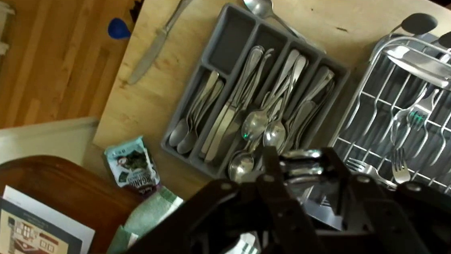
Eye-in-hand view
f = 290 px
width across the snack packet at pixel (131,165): 9.0 cm.
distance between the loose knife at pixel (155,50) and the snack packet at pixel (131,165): 24.1 cm.
